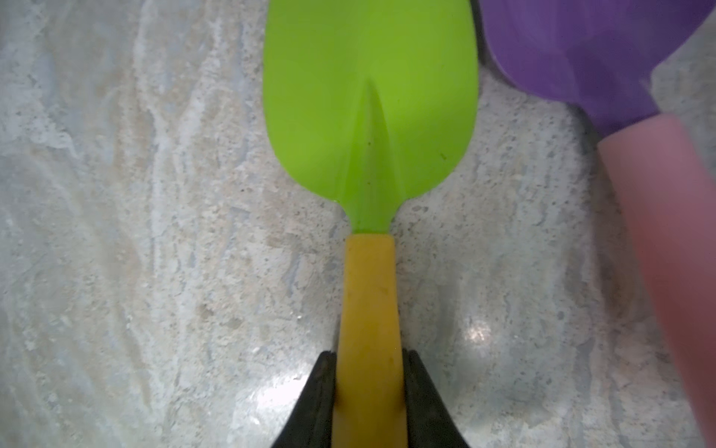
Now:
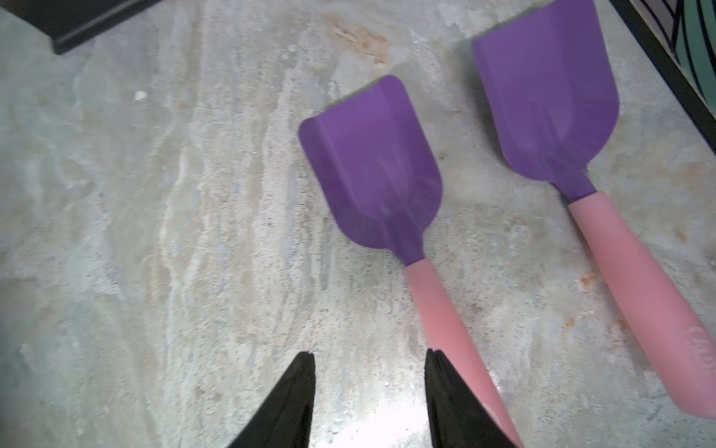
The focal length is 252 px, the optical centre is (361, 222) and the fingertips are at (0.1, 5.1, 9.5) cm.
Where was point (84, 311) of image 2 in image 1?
[18, 172]
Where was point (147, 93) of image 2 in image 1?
out of view
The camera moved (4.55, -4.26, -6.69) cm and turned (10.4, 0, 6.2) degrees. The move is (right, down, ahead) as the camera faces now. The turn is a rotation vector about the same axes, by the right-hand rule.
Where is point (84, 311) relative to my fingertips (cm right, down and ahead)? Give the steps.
In image 1: (18, 172)
Lens distortion: small
Without the rotation = (18, 172) rotated by (-10.4, 0, -6.2) degrees = (19, 255)
Disparity in x = 19 − 84 = -65 px
Pixels from centre = 19 − 361 = -342 px
Depth = (focal length × move right − pixels from centre × move ahead) / disparity = (252 × 4.55 − (-342) × (-6.69)) / (-65) = (1146.6 − 2287.98) / (-65) = -1141.38 / (-65) = 17.6 cm
Right of the camera ≈ -19.5 cm
Down from the camera ≈ 5.8 cm
From the fingertips = (right, down, depth) − fingertips = (-19.5, 5.8, 17.6) − (0.1, 5.1, 9.5) = (-19.6, 0.7, 8.1) cm
Between the fingers? no
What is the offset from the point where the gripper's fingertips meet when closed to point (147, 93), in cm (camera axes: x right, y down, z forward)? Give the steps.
In image 1: out of view, so can't triangulate
Estimated depth ≈ 19.0 cm
Right of the camera ≈ -16.3 cm
Down from the camera ≈ -9.1 cm
From the fingertips = (right, down, depth) − fingertips = (-16.3, -9.1, 19.0) − (0.1, 5.1, 9.5) = (-16.4, -14.2, 9.5) cm
Between the fingers? no
